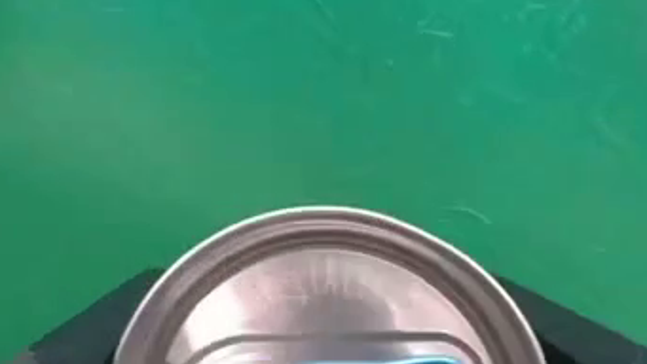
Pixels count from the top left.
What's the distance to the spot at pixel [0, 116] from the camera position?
I'd say 23.5 centimeters.

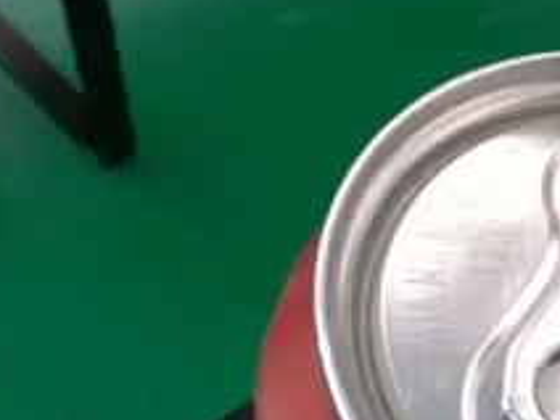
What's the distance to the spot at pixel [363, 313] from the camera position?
I'd say 7.5 centimeters.

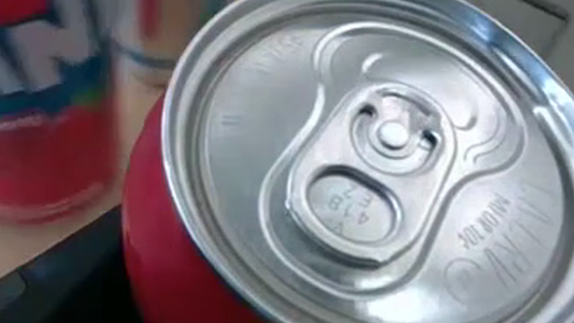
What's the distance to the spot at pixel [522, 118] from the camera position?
I'd say 8.5 centimeters.

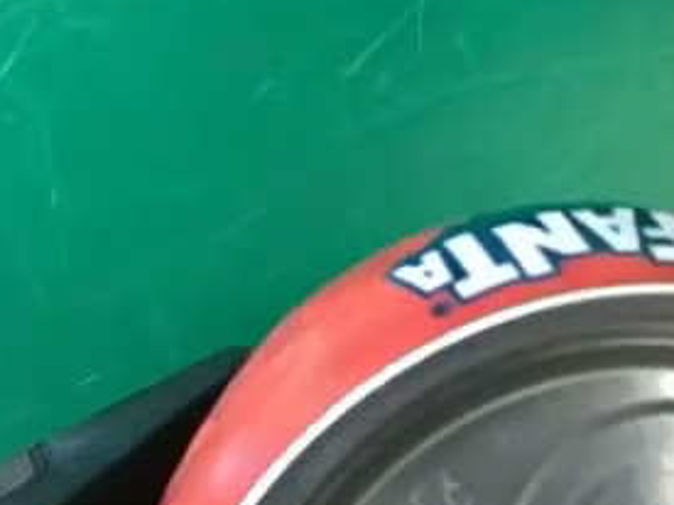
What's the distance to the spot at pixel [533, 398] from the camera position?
I'd say 6.2 centimeters.

